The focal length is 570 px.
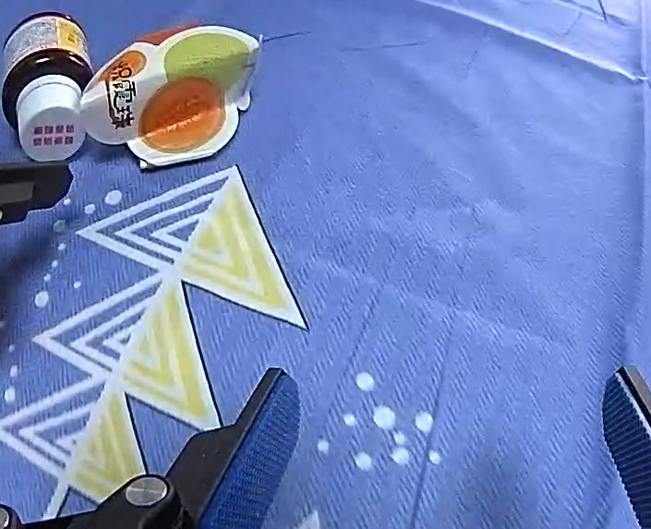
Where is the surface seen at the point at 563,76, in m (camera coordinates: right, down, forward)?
(0.128, -0.105, 0.282)

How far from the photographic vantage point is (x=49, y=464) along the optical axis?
156 mm

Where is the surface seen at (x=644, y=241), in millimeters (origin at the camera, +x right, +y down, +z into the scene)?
(132, -9, 212)

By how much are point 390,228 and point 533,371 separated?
7.5 cm

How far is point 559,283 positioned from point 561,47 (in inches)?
6.98

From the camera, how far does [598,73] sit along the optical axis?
287 millimetres

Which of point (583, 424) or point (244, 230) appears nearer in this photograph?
point (583, 424)

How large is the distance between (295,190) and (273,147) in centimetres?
2.7

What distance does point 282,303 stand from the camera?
19.3 cm

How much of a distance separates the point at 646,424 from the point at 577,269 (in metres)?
0.135

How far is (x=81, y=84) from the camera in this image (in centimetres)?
21.8

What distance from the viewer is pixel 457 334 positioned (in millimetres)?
187

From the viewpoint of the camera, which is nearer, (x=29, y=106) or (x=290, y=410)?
(x=290, y=410)

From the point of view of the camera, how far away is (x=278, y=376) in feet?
0.372

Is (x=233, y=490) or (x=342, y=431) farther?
(x=342, y=431)

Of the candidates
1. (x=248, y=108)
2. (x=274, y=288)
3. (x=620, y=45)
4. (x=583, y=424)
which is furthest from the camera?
(x=620, y=45)

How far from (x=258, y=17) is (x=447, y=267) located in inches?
7.47

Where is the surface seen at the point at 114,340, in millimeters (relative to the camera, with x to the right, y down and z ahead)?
(-72, 25, 183)

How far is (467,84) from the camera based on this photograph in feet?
0.887

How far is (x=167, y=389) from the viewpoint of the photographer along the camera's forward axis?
17.3cm

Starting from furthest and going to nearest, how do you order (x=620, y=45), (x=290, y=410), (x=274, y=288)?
1. (x=620, y=45)
2. (x=274, y=288)
3. (x=290, y=410)

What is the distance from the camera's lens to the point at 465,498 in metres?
0.154

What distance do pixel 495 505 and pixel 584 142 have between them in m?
0.178
